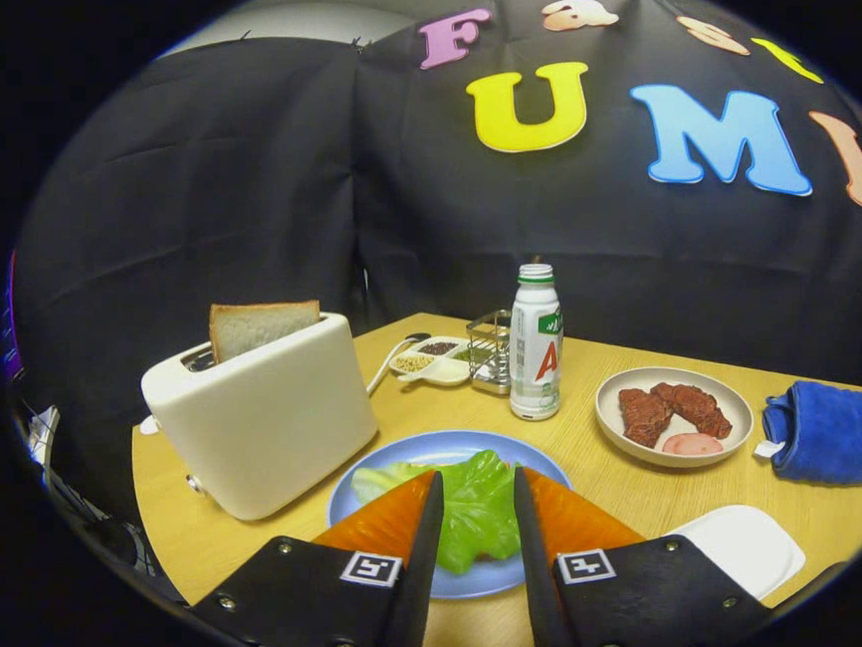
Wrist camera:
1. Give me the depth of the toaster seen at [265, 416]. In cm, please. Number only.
22.2
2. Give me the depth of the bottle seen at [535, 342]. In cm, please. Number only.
35.4
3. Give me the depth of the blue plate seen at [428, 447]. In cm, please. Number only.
31.4
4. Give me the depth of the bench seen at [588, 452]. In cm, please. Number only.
32.4
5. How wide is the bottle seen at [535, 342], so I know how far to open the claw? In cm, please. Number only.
5.9
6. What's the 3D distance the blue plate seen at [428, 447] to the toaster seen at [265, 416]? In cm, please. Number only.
16.4
